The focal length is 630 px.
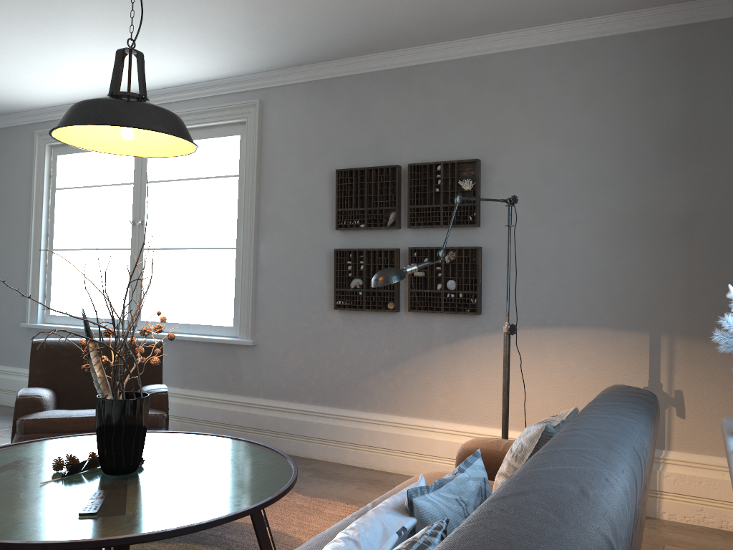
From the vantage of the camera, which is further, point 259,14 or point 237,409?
point 237,409

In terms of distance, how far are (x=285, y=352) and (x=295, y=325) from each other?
0.22m

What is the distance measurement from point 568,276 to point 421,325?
0.96 meters

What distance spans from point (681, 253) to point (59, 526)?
313cm

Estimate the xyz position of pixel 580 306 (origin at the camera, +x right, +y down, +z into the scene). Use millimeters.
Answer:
(1224, 201, 3626)

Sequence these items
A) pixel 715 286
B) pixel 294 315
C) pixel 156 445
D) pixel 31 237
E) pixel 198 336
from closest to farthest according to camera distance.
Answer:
pixel 156 445 < pixel 715 286 < pixel 294 315 < pixel 198 336 < pixel 31 237

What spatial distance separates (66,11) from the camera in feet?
12.2

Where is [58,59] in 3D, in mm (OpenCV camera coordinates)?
(-2185, -1501, 4500)

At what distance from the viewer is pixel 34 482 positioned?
2.11 metres

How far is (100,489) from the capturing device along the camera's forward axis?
2057 mm

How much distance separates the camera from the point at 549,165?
147 inches

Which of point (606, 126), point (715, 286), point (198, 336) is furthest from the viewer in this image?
point (198, 336)

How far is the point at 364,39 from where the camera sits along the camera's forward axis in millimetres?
3985

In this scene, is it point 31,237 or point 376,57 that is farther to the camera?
point 31,237

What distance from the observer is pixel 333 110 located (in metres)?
4.45

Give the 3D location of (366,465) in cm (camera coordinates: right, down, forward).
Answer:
(0, 128, 416)

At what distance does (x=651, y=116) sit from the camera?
350 centimetres

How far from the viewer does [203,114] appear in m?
4.98

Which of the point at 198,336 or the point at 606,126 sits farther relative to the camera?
the point at 198,336

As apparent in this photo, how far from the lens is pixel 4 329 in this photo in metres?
6.04

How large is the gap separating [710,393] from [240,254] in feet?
10.6

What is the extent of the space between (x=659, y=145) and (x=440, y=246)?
1.37m

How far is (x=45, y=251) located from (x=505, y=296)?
432 centimetres
